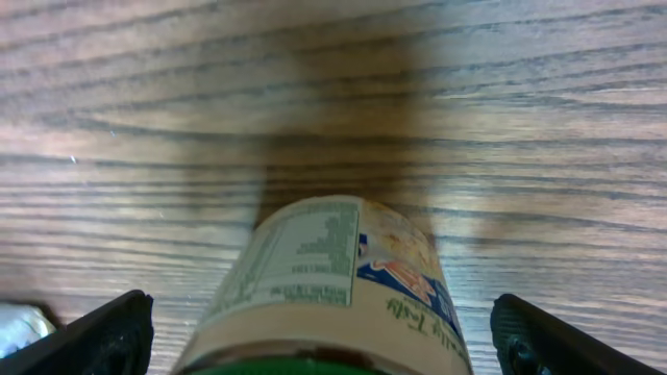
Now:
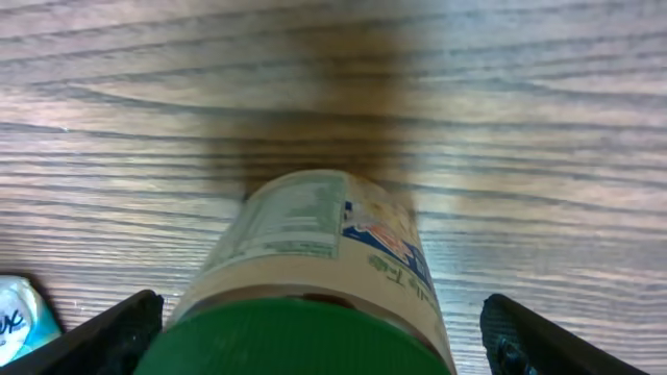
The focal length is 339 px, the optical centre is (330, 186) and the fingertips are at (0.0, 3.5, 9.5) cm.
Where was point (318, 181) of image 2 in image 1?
[330, 210]
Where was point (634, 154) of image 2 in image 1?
out of view
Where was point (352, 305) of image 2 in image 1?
[370, 361]
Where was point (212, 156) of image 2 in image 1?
[219, 183]
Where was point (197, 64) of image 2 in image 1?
[201, 90]
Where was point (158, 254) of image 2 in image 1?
[168, 283]
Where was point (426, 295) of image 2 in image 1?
[453, 341]
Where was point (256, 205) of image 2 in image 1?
[265, 238]
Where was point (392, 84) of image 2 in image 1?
[407, 104]
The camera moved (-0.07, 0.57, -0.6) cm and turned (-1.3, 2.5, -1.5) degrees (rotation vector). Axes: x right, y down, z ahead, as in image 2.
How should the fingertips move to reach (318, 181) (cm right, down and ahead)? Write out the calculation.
Match in image 1: (330, 210)
Lens distortion: small
Without the rotation = (330, 210) rotated by (1.3, -2.5, 1.5) degrees = (315, 202)
Parallax in y = 202 − 181 = 21 px
Pixels from centre = 202 − 186 = 16 px
Depth = (focal length × move down − pixels from centre × move ahead) ÷ parallax = (339 × 0.57 − 16 × (-0.6)) ÷ 21 = (193.23 − (-9.6)) ÷ 21 = 202.83 ÷ 21 = 9.7 cm
Right of the camera = (x − centre x) × depth ÷ focal length = (318 − 330) × 9.7 ÷ 339 = -0.3 cm
Down from the camera = (y − centre y) × depth ÷ focal length = (181 − 186) × 9.7 ÷ 339 = -0.1 cm
From the fingertips = (right, down, depth) − fingertips = (-0.3, -0.1, 9.7) − (0.0, 3.5, 9.5) = (-0.3, -3.6, 0.2) cm
Would the fingertips close on that exact spot? no
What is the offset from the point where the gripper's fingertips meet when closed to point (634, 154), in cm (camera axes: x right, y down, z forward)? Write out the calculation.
Match in image 1: out of view, so can't triangulate
Depth by eye ≈ 10.4 cm
Right of the camera = (x − centre x) × depth ÷ focal length = (634 − 330) × 10.4 ÷ 339 = 9.3 cm
Down from the camera = (y − centre y) × depth ÷ focal length = (154 − 186) × 10.4 ÷ 339 = -1.0 cm
From the fingertips = (right, down, depth) − fingertips = (9.3, -1.0, 10.4) − (0.0, 3.5, 9.5) = (9.3, -4.5, 0.9) cm
Would the fingertips close on that exact spot? no
